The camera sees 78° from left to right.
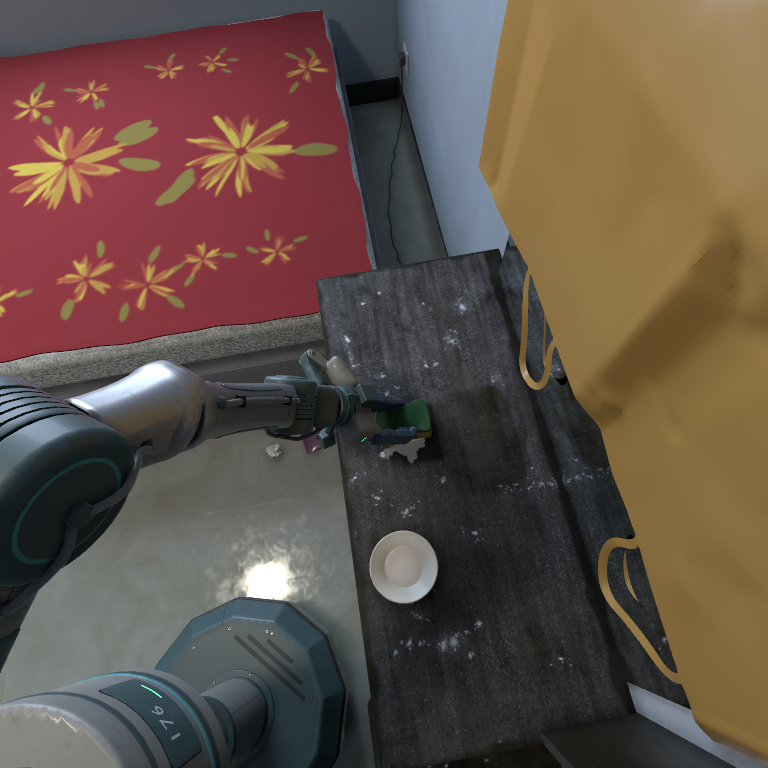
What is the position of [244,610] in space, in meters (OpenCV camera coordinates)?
(-0.383, 0.622, 1.296)

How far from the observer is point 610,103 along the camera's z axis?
0.449 m

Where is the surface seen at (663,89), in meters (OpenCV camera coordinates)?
(0.219, -0.230, 0.369)

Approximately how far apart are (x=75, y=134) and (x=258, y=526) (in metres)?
1.501

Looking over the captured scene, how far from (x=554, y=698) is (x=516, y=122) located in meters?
0.858

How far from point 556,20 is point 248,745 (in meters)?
1.423

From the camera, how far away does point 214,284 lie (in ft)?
4.485

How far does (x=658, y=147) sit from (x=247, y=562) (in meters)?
1.513

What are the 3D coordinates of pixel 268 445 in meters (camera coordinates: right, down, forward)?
(-0.407, 0.217, 1.662)

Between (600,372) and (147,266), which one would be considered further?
(147,266)

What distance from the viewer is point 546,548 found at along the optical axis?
2.537 feet

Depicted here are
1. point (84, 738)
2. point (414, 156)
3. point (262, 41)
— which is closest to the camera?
point (84, 738)

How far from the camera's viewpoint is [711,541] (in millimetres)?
427

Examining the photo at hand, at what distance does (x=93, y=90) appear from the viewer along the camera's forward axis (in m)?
1.741

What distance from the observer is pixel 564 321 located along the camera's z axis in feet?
2.107

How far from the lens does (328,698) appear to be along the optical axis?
1199mm

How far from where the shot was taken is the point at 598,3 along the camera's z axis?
44.4cm

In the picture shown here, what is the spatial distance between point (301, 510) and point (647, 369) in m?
1.290

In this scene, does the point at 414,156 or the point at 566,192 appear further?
the point at 414,156

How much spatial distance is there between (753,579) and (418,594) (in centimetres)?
46.4

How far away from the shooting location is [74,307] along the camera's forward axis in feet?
4.464

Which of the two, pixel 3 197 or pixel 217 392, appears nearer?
pixel 217 392

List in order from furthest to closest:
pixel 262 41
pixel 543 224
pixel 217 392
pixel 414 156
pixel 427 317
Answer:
pixel 414 156 → pixel 262 41 → pixel 427 317 → pixel 543 224 → pixel 217 392
